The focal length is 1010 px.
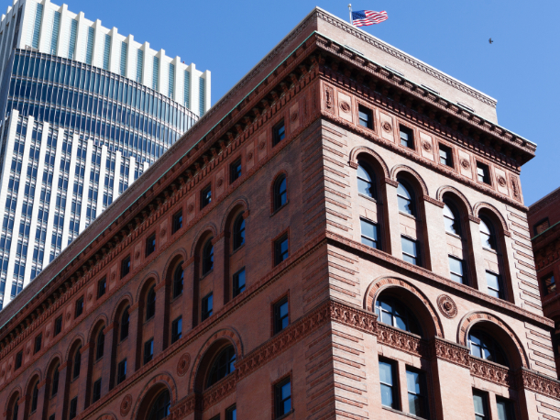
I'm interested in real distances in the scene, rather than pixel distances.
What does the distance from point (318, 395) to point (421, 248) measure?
11.6 metres

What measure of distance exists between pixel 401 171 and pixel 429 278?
6.48 meters

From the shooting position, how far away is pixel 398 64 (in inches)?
2253

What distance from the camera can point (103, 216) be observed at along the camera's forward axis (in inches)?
2787

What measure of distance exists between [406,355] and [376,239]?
625cm

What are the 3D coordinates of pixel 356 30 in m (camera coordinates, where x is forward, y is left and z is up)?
(56.24, -4.30, 10.01)

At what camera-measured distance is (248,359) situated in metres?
48.3

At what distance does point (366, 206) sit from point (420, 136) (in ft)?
23.7

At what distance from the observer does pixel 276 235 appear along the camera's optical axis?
50.6 meters

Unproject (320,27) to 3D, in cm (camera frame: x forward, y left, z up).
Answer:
(5417, -217, 983)

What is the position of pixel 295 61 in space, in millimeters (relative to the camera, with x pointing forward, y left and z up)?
(53218, -827, 7814)

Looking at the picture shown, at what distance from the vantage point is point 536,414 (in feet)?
161

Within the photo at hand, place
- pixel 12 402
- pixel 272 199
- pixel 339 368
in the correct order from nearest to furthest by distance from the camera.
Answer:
1. pixel 339 368
2. pixel 272 199
3. pixel 12 402

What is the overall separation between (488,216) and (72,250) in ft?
102

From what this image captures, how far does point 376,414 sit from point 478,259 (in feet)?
43.4

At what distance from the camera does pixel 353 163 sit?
50543 mm

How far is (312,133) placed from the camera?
50899mm

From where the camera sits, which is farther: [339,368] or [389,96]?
[389,96]

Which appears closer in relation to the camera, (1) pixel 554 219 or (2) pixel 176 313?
(2) pixel 176 313

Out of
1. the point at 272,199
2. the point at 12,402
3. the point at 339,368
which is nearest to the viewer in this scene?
the point at 339,368

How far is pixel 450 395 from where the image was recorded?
4614 centimetres

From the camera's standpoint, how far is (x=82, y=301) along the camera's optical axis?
6757 centimetres

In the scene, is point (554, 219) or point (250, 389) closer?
point (250, 389)
